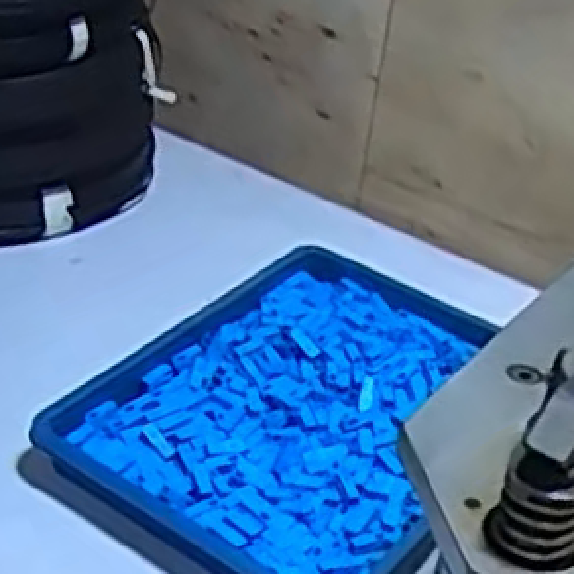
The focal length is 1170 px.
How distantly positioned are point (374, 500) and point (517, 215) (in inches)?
17.60

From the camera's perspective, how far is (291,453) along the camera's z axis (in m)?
0.744

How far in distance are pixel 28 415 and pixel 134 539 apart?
11.4 centimetres

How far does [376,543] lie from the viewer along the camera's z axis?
679 mm

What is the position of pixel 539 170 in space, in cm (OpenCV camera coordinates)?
(22.3, -10.3, 106.3)

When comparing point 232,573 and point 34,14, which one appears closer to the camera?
point 232,573

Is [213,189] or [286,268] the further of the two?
[213,189]

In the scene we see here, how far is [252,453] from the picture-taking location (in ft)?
2.411

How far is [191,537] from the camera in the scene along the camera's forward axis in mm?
668

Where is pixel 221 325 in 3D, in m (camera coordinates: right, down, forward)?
(-0.047, 0.027, 0.827)

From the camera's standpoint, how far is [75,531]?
0.680 metres

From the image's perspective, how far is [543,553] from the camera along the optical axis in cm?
40.0

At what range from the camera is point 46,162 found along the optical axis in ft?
2.979

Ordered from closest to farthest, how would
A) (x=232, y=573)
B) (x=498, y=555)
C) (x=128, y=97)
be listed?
(x=498, y=555)
(x=232, y=573)
(x=128, y=97)

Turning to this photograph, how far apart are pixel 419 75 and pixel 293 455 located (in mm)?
470

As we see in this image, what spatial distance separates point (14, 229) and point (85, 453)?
28.8 centimetres

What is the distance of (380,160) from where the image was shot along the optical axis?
1136mm

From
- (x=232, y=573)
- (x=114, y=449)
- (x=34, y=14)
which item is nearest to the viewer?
(x=232, y=573)

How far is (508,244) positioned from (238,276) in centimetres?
32.8

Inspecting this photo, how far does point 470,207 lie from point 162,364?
429 millimetres

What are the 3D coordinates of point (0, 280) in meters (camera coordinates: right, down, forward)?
(-0.222, -0.006, 0.897)

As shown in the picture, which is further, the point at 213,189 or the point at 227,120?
the point at 227,120

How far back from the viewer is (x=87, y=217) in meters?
0.955
